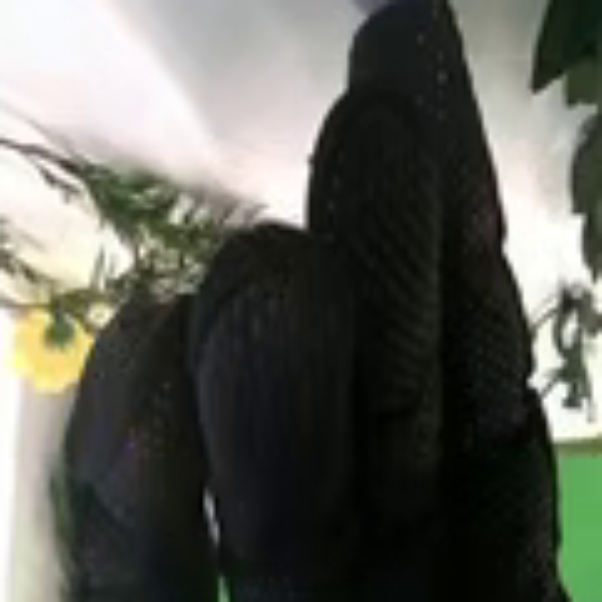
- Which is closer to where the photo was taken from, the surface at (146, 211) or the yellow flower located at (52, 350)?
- The surface at (146, 211) is closer to the camera.
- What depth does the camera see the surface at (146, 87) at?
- About 0.152 metres.
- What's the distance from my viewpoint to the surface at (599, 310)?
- About 0.224 metres from the camera.
